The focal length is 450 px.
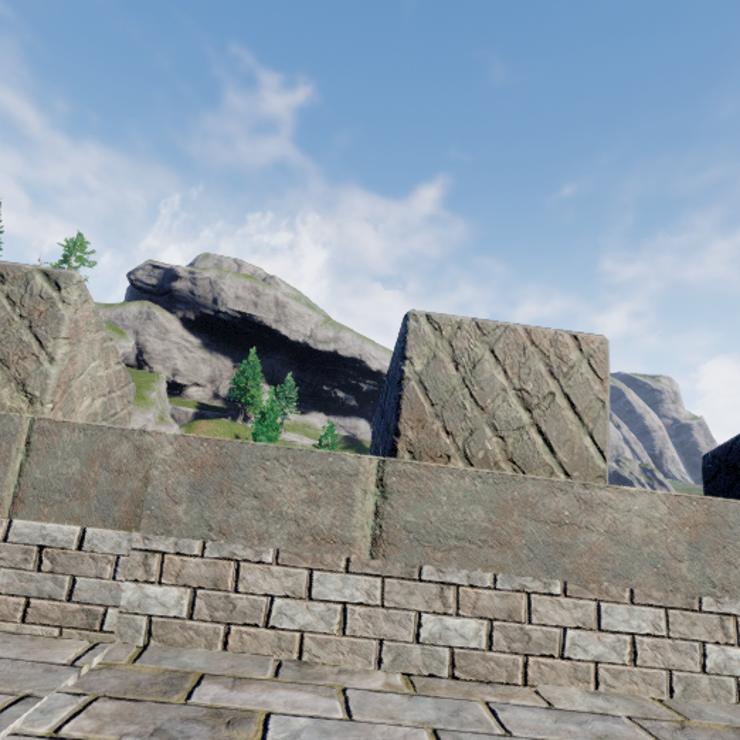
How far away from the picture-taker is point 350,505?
234 centimetres

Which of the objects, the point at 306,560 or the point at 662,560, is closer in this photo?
the point at 306,560

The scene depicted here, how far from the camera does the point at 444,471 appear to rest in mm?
2445

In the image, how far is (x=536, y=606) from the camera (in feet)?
7.67

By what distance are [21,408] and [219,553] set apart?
156cm

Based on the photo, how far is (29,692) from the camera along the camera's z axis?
151cm

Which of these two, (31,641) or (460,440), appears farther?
(460,440)

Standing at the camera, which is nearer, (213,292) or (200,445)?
(200,445)

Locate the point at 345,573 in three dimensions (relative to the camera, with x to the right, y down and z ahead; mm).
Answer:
(-132, 1054, 2262)

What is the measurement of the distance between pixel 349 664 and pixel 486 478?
1181mm

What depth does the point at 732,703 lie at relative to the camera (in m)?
2.33

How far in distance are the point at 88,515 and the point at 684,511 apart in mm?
3181

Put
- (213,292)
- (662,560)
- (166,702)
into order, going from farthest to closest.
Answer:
(213,292)
(662,560)
(166,702)

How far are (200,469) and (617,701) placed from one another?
236cm

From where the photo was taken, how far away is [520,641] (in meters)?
2.28

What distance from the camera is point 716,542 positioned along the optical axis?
2.53 metres

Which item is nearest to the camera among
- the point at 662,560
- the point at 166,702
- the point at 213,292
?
the point at 166,702

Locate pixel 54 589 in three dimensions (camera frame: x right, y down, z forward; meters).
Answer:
(-1.56, 1.09, 2.09)

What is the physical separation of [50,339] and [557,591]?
329cm

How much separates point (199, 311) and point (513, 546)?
7907 centimetres

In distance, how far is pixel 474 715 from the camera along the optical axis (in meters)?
1.83

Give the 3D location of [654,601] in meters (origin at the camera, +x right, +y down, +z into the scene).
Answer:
(1.50, 1.24, 2.42)

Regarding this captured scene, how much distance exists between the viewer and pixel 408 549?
2.32 metres
